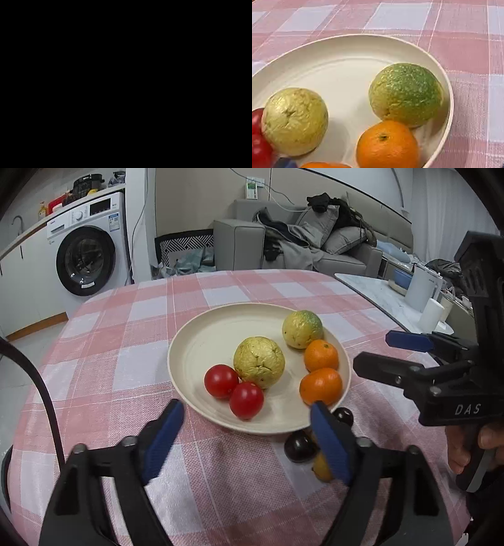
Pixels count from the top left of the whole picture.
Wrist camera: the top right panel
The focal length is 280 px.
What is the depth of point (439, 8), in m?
0.362
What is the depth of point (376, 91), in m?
0.194
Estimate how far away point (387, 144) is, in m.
0.163
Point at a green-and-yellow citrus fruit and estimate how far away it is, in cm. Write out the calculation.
Position in the image: (406, 95)
Edges: (371, 84), (441, 104)
Apparent size = sqrt((441 - 371)^2 + (104 - 84)^2) = 73 px
Real size ≈ 5.1 cm
Distance = focal length * real size / apparent size = 280 * 5.1 / 73 = 19.6 cm
